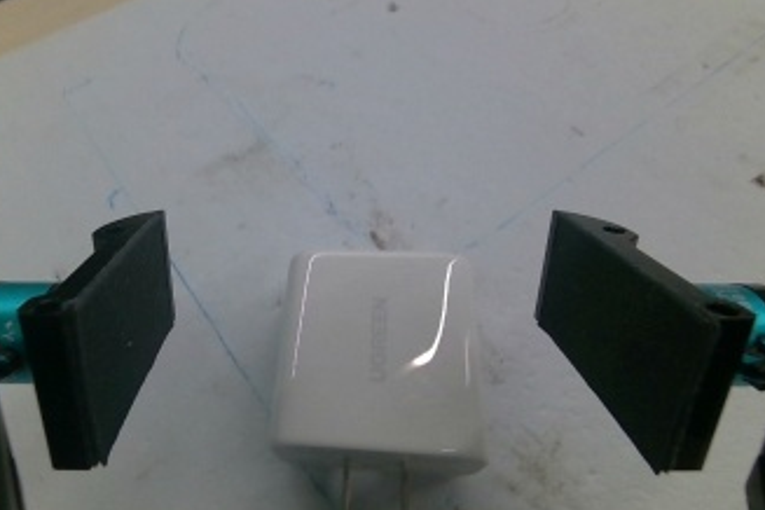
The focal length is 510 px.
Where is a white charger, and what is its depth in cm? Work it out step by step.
Pixel: (377, 391)
Opposite edges: (378, 253), (378, 466)
Size in pixels = 466 - 253 = 213 px
Actual size ≈ 4.9 cm
Distance from the camera = focal length · actual size / size in pixels = 510 · 4.9 / 213 = 11.7 cm
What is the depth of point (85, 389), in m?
0.070
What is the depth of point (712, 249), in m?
0.153
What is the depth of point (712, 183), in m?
0.166
